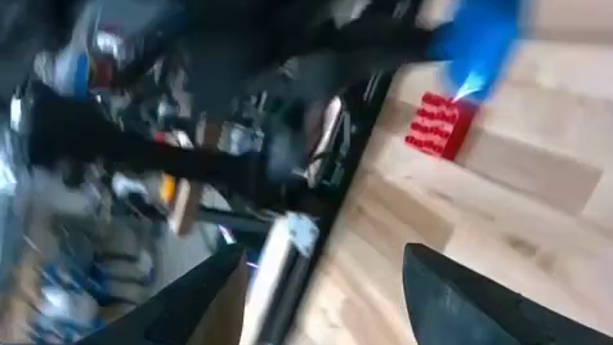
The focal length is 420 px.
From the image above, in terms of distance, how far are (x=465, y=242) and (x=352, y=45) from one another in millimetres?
286

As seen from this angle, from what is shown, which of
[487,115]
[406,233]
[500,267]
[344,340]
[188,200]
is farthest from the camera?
[188,200]

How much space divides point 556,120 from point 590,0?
10.3 centimetres

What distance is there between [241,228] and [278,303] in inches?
45.06

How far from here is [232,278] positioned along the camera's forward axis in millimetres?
81

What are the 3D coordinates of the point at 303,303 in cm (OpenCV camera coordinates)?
(-0.5, 20.3, 64.0)

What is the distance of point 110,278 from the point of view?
5252mm

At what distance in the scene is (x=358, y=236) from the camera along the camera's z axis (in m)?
0.561

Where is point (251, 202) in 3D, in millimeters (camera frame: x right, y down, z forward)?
(-75, 42, 569)

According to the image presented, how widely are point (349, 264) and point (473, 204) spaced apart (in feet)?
0.674

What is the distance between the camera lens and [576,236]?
322mm

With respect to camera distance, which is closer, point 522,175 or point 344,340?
point 522,175

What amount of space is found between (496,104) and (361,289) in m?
0.269

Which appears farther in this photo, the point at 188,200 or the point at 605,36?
the point at 188,200

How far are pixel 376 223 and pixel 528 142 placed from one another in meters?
0.211

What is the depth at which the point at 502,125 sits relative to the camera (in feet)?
1.333

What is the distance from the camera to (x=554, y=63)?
0.376 meters

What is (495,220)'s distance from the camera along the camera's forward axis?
0.388m

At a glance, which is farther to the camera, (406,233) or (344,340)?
(344,340)

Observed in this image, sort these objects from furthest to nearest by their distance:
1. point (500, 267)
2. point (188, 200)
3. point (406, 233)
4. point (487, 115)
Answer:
point (188, 200) → point (406, 233) → point (487, 115) → point (500, 267)

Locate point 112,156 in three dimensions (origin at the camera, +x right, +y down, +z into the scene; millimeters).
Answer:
(-226, -19, 478)

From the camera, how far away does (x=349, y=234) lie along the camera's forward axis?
58.0 centimetres

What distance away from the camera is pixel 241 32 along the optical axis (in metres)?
0.171
